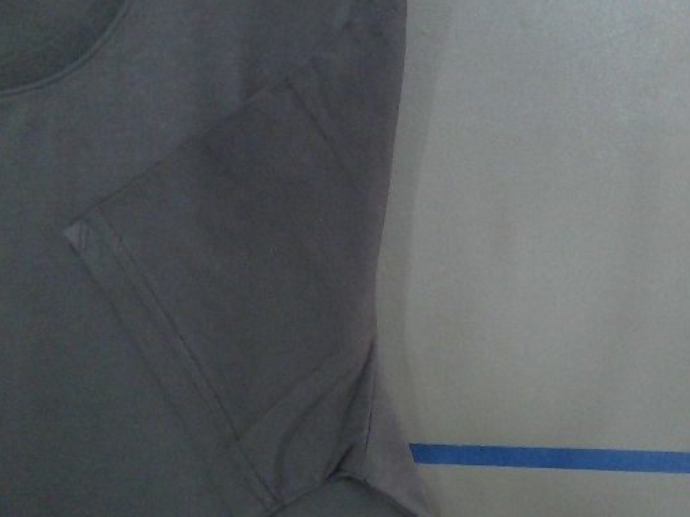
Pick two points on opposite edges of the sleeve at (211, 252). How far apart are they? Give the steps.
Actual size ≈ 15.1 cm
Edges: (82, 260), (378, 244)
Apparent size = √((378 − 82)² + (260 − 244)²) = 296 px
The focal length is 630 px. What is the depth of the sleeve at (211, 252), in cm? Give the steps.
Depth = focal length × actual size ÷ apparent size = 630 × 15.1 ÷ 296 = 32.1 cm
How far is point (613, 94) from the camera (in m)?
0.29
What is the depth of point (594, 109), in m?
0.29
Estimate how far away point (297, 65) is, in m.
0.31
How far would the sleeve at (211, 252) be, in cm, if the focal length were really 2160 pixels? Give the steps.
Depth = focal length × actual size ÷ apparent size = 2160 × 15.1 ÷ 296 = 110.2 cm
